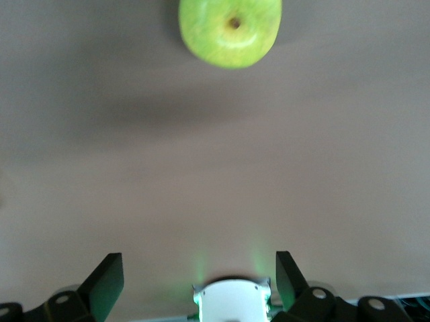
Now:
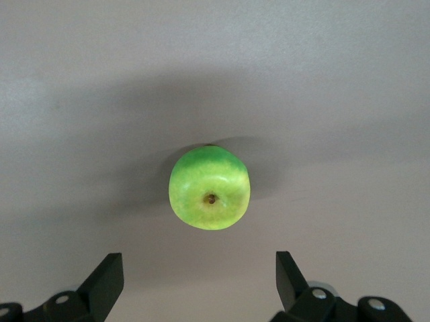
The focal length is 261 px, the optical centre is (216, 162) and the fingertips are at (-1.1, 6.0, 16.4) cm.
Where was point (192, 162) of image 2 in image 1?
out of view
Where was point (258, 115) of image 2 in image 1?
out of view
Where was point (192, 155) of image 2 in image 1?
out of view
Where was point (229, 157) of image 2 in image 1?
out of view
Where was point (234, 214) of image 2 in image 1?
[261, 45]
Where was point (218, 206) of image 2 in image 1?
[243, 32]
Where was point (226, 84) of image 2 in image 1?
out of view
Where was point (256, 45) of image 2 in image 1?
out of view
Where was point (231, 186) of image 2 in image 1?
[262, 2]
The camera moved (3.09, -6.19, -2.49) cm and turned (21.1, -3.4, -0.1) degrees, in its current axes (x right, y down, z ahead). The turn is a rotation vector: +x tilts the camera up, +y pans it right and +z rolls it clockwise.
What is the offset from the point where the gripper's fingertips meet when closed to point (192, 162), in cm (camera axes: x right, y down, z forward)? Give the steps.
Same point in image 1: out of view, so can't triangulate
Depth ≈ 23.9 cm
Right of the camera = (x - centre x) * depth / focal length = (192 - 216) * 23.9 / 261 = -2.2 cm
Down from the camera = (y - centre y) * depth / focal length = (162 - 162) * 23.9 / 261 = 0.0 cm
Offset = (right, down, depth) - fingertips = (-2.2, 0.0, 23.9) - (-1.1, 6.0, 16.4) = (-1.1, -6.0, 7.5) cm
Between the fingers? no
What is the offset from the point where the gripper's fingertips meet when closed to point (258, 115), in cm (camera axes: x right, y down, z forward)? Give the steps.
Same point in image 1: out of view, so can't triangulate
Depth ≈ 27.1 cm
Right of the camera = (x - centre x) * depth / focal length = (258 - 216) * 27.1 / 261 = 4.4 cm
Down from the camera = (y - centre y) * depth / focal length = (115 - 162) * 27.1 / 261 = -4.9 cm
Offset = (right, down, depth) - fingertips = (4.4, -4.9, 27.1) - (-1.1, 6.0, 16.4) = (5.5, -10.9, 10.7) cm
Between the fingers? no
